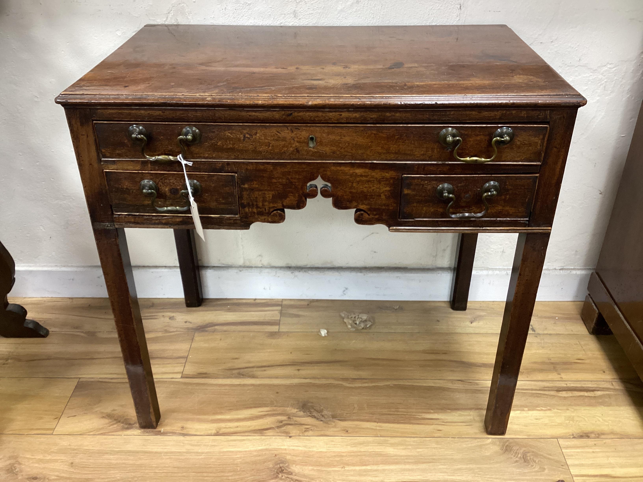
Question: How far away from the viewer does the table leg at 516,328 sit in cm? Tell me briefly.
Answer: About 145 cm.

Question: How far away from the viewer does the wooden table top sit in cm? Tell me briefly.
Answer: About 136 cm.

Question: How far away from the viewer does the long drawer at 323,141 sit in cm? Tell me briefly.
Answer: About 129 cm.

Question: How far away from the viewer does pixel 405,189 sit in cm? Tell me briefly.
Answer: About 132 cm.

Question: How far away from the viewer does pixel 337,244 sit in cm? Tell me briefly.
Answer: About 188 cm.

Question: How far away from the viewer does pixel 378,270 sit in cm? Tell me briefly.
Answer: About 192 cm.

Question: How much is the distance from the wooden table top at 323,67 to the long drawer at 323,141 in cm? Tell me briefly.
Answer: Approximately 15 cm.

